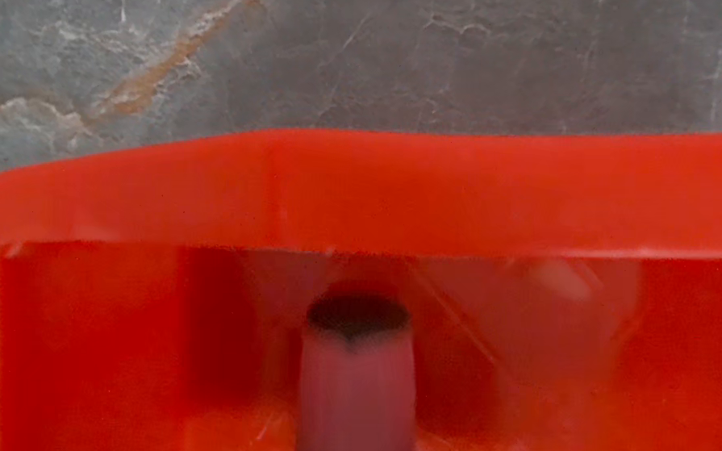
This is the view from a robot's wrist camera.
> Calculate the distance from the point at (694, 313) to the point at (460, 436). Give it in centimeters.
5.2 cm
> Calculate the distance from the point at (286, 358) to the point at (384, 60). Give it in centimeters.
6.2 cm
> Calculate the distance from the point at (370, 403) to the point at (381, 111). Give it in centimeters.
5.6 cm
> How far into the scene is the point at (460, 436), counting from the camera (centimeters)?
11.6 cm
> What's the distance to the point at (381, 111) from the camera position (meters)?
0.114 m
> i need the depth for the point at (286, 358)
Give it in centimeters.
11.5 cm
